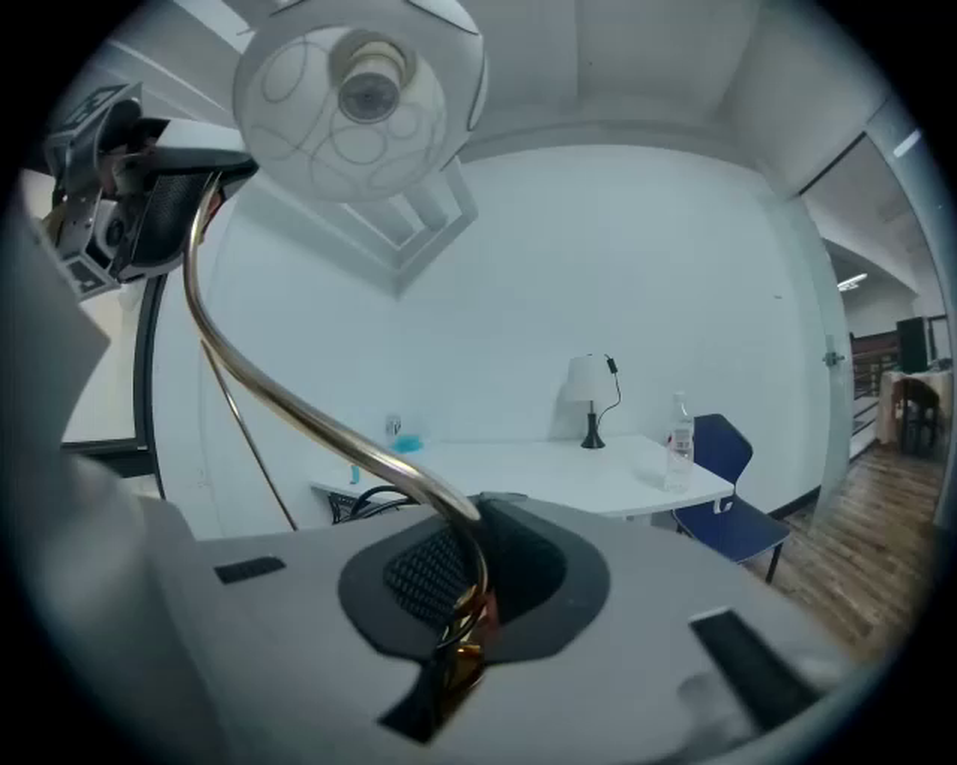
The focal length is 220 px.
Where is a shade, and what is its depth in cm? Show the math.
Position in the image: (589, 375)
Endpoints: (568, 377), (609, 377)
Apparent size = 609 - 568 = 41 px
True size ≈ 15.3 cm
Distance = focal length · true size / apparent size = 220 · 15.3 / 41 = 82.1 cm
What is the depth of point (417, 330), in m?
1.19
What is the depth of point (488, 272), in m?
1.10
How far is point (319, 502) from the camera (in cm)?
62.0
